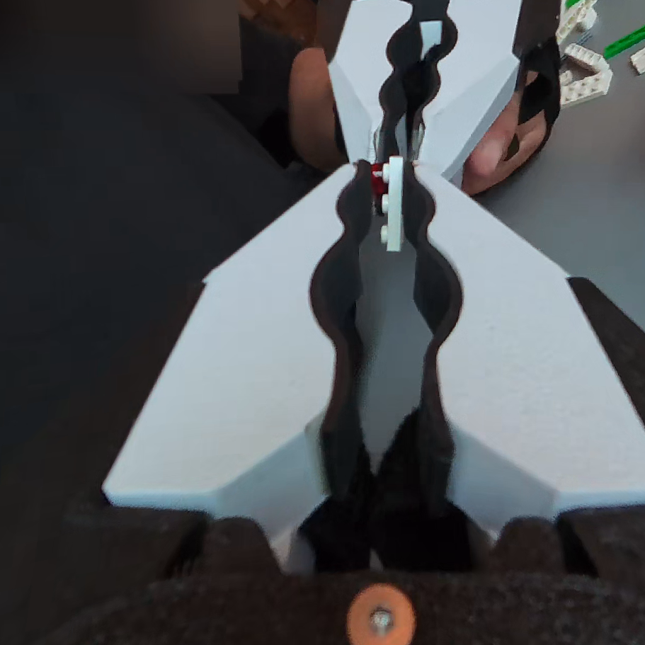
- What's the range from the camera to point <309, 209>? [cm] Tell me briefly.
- The estimated depth of point <309, 209> from the camera is 11.2cm.
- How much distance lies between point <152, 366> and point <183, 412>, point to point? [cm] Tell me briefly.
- Point <183, 412> lies at a distance from point <152, 366> of about 1.0cm.
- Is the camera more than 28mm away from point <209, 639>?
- Yes.
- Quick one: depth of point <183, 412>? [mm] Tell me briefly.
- From the lens, point <183, 412> is about 79mm away.
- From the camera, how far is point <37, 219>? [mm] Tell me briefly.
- In this image, the depth of point <37, 219> is roughly 239mm.
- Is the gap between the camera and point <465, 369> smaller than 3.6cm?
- No.
